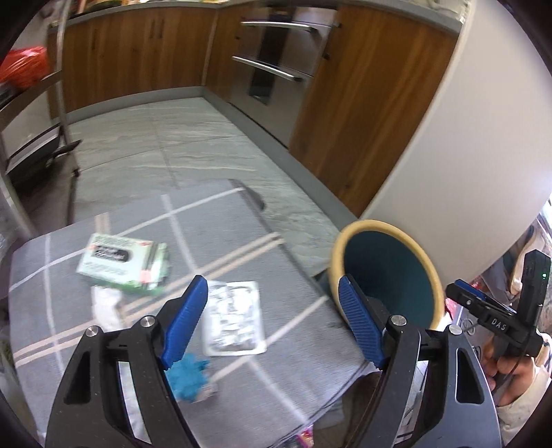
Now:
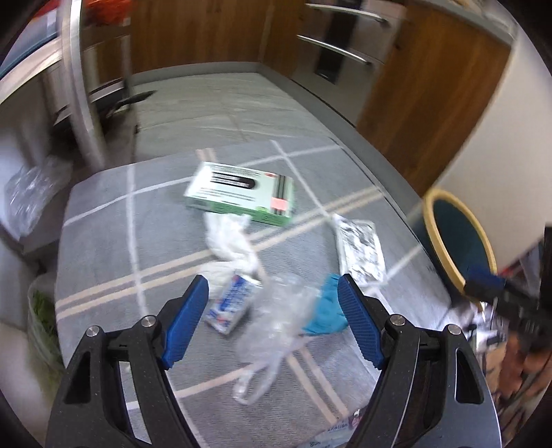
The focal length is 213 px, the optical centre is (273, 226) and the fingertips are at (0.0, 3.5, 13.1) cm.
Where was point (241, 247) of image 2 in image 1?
[113, 322]
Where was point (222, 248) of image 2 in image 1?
[100, 322]
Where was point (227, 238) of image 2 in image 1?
[103, 313]
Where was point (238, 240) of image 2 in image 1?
[110, 315]
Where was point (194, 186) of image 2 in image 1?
[84, 261]
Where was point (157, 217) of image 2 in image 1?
[64, 289]
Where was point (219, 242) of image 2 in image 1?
[97, 316]
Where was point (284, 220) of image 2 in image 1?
[152, 291]
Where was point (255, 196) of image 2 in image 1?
[128, 269]
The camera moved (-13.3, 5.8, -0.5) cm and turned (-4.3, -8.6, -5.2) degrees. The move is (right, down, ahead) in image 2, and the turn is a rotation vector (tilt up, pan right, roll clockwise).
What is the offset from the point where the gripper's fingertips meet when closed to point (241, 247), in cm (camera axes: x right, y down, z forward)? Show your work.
In image 1: (113, 322)
Lens distortion: too large to triangulate
Depth ≈ 21.3 cm
Right of the camera = (x - centre x) * depth / focal length = (241 - 273) * 21.3 / 213 = -3.2 cm
Down from the camera = (y - centre y) * depth / focal length = (247 - 226) * 21.3 / 213 = 2.1 cm
Offset = (right, down, depth) - fingertips = (-3.2, 2.1, 21.3) - (0.0, 3.5, 13.1) = (-3.2, -1.4, 8.2) cm
Between the fingers? no
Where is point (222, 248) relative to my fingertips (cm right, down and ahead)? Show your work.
In image 1: (100, 322)
Lens distortion: too large to triangulate
Depth ≈ 21.3 cm
Right of the camera ≈ -5.3 cm
Down from the camera ≈ 2.3 cm
Offset = (right, down, depth) - fingertips = (-5.3, 2.3, 21.3) - (0.0, 3.5, 13.1) = (-5.3, -1.2, 8.2) cm
Between the fingers? no
